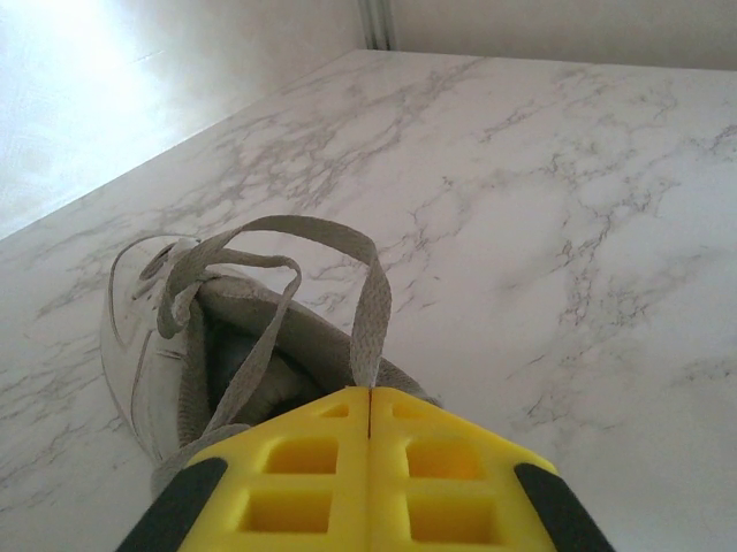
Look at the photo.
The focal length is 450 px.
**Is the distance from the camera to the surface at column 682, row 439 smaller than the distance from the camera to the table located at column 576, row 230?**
yes

